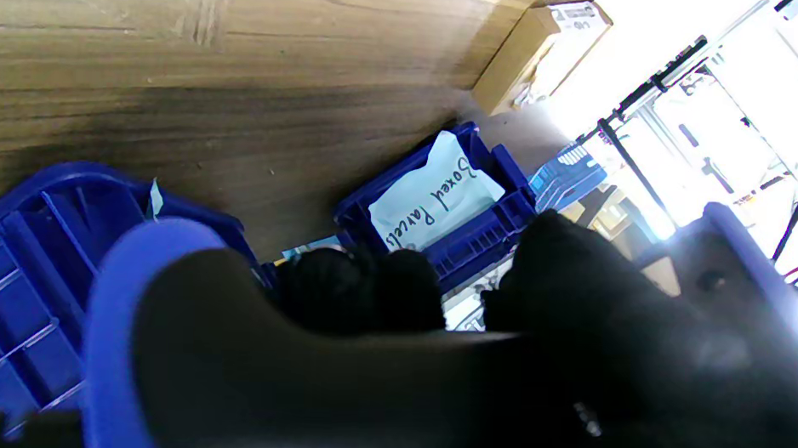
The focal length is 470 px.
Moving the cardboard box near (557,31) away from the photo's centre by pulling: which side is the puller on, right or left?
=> right
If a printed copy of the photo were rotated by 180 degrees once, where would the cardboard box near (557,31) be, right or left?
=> left
